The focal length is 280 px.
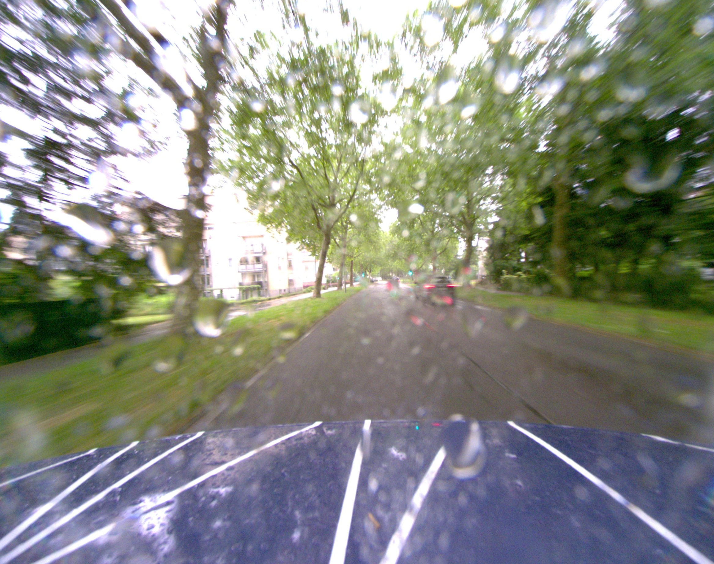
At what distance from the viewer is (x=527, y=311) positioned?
10337 millimetres

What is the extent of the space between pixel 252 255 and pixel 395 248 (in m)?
37.0

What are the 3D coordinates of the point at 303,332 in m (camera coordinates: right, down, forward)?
(-1.62, 1.54, 8.58)

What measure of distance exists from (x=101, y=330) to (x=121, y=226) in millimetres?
4347

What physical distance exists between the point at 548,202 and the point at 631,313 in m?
14.0

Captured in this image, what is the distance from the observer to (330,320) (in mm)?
11470

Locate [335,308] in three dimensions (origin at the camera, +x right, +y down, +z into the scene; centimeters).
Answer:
(-113, 149, 1549)

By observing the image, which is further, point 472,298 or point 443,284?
point 472,298

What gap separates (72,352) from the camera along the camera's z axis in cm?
1035

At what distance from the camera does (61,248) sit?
509 inches

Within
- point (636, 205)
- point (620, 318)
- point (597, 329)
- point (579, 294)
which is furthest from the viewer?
point (579, 294)

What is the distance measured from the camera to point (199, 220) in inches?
264

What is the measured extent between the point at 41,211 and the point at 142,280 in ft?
13.3

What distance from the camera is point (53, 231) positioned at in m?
10.4

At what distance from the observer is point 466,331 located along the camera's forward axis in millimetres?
7805

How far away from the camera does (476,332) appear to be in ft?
25.4

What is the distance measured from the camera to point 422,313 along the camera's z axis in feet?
39.0

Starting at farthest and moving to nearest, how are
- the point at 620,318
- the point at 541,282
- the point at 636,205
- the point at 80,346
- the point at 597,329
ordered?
the point at 541,282 → the point at 636,205 → the point at 80,346 → the point at 620,318 → the point at 597,329

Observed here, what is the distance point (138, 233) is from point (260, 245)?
27.9 m

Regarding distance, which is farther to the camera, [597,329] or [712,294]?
[712,294]

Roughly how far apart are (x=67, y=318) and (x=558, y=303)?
18599 mm

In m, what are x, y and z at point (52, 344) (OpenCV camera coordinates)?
(-10.12, 2.10, 9.76)
